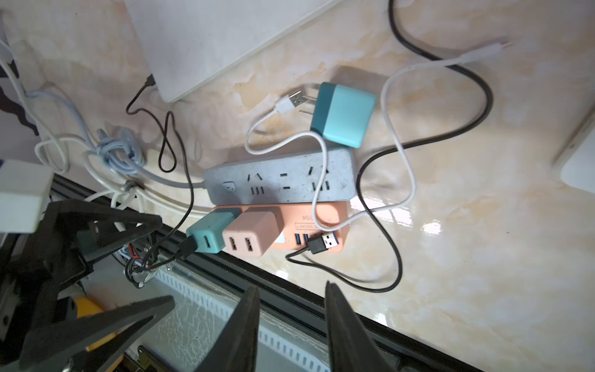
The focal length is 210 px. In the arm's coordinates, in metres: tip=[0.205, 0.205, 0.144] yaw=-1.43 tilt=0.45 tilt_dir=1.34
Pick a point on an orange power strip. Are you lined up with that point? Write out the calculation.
Orange power strip: at (335, 209)
Spot straight below the gripper: (342, 205)
Gap right in the picture ≈ -0.006 m
Gap up in the picture ≈ -0.004 m
Picture right, in the arm's axes = (cos(yaw), sin(yaw)) = (cos(-1.43), sin(-1.43)) = (0.140, -0.990)
Picture up, in the arm's axes = (-sin(yaw), cos(yaw)) = (0.990, 0.140)
Move = gap right × picture right + gap up × picture up = -0.006 × (0.140, -0.990) + (-0.004) × (0.990, 0.140) = (-0.005, 0.005) m
Target = tip + move = (0.205, 0.205) + (-0.005, 0.005) = (0.200, 0.210) m
Distance to move = √((-0.005)² + 0.005²) = 0.007 m
Lined up (within 0.02 m)? 0.007 < 0.02, so yes
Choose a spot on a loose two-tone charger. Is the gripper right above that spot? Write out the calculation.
Loose two-tone charger: at (344, 112)
Spot straight below the gripper: (342, 205)
Gap right in the picture ≈ -0.003 m
Gap up in the picture ≈ 0.075 m
Picture right, in the arm's axes = (cos(yaw), sin(yaw)) = (cos(-1.43), sin(-1.43)) = (0.140, -0.990)
Picture up, in the arm's axes = (-sin(yaw), cos(yaw)) = (0.990, 0.140)
Move = gap right × picture right + gap up × picture up = -0.003 × (0.140, -0.990) + 0.075 × (0.990, 0.140) = (0.074, 0.013) m
Target = tip + move = (0.205, 0.205) + (0.074, 0.013) = (0.279, 0.218) m
Distance to move = √(0.074² + 0.013²) = 0.075 m
Lined up (within 0.02 m)? 0.075 ≥ 0.02, so no
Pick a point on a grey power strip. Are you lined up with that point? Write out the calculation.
Grey power strip: at (279, 180)
Spot straight below the gripper: (342, 205)
Gap right in the picture ≈ -0.063 m
Gap up in the picture ≈ 0.015 m
Picture right, in the arm's axes = (cos(yaw), sin(yaw)) = (cos(-1.43), sin(-1.43)) = (0.140, -0.990)
Picture up, in the arm's axes = (-sin(yaw), cos(yaw)) = (0.990, 0.140)
Move = gap right × picture right + gap up × picture up = -0.063 × (0.140, -0.990) + 0.015 × (0.990, 0.140) = (0.006, 0.064) m
Target = tip + move = (0.205, 0.205) + (0.006, 0.064) = (0.211, 0.269) m
Distance to move = √(0.006² + 0.064²) = 0.064 m
Lined up (within 0.02 m)? 0.064 ≥ 0.02, so no
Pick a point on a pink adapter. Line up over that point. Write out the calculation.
Pink adapter: at (254, 232)
Spot straight below the gripper: (342, 205)
Gap right in the picture ≈ -0.064 m
Gap up in the picture ≈ -0.016 m
Picture right, in the arm's axes = (cos(yaw), sin(yaw)) = (cos(-1.43), sin(-1.43)) = (0.140, -0.990)
Picture up, in the arm's axes = (-sin(yaw), cos(yaw)) = (0.990, 0.140)
Move = gap right × picture right + gap up × picture up = -0.064 × (0.140, -0.990) + (-0.016) × (0.990, 0.140) = (-0.025, 0.061) m
Target = tip + move = (0.205, 0.205) + (-0.025, 0.061) = (0.180, 0.266) m
Distance to move = √((-0.025)² + 0.061²) = 0.066 m
Lined up already (within 0.02 m)? 0.066 ≥ 0.02, so no
